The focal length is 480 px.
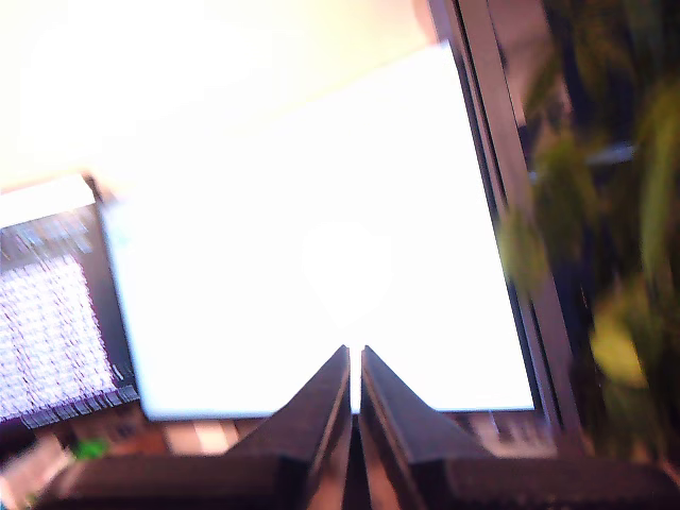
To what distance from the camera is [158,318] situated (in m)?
0.663

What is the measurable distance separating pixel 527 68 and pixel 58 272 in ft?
2.383

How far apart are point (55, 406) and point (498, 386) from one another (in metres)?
0.700

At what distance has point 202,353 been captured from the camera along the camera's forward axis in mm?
630

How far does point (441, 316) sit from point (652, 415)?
18.8 centimetres

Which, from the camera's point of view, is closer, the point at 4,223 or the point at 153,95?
the point at 153,95

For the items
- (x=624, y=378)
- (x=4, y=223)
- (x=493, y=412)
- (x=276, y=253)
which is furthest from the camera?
(x=4, y=223)

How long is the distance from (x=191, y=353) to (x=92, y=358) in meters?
0.236

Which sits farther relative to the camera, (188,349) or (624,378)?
(188,349)

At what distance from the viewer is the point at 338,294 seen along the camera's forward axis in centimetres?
51.8

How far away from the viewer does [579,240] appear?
0.501 m

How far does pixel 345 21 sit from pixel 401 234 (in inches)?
12.65

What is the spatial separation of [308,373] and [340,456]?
455mm

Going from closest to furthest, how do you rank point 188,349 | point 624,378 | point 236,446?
point 236,446, point 624,378, point 188,349

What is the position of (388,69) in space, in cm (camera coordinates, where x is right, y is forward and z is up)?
(4.0, 46.7, 18.0)

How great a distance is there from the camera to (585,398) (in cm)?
49.5

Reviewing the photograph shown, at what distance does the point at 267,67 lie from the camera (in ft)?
2.168

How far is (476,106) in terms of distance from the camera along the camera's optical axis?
454 millimetres

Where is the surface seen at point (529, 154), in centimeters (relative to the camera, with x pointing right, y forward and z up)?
(19.5, 51.7, 10.8)

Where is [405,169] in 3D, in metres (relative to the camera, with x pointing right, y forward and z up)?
(0.057, 0.466, 0.083)

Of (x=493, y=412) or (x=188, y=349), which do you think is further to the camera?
(x=188, y=349)

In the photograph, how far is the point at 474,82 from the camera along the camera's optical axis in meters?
0.478

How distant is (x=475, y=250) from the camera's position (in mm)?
441
